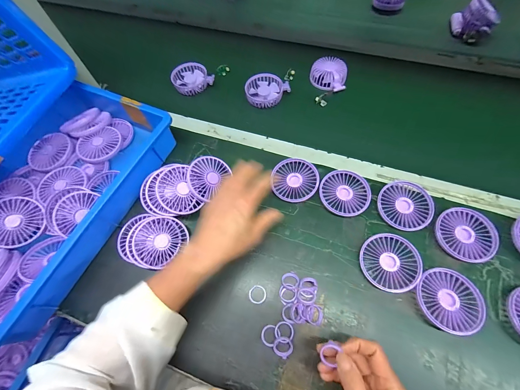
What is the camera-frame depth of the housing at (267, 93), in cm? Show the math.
Opposite edges: (244, 90), (290, 90)
True size across the view ≈ 11.2 cm
Size in pixels = 290 - 244 = 46 px
Focal length ≈ 240 px
Depth = focal length * true size / size in pixels = 240 * 11.2 / 46 = 58.4 cm
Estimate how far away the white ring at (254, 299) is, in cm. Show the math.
Opposite edges: (257, 285), (257, 304)
True size across the view ≈ 3.1 cm
Size in pixels = 304 - 285 = 19 px
Depth = focal length * true size / size in pixels = 240 * 3.1 / 19 = 39.2 cm
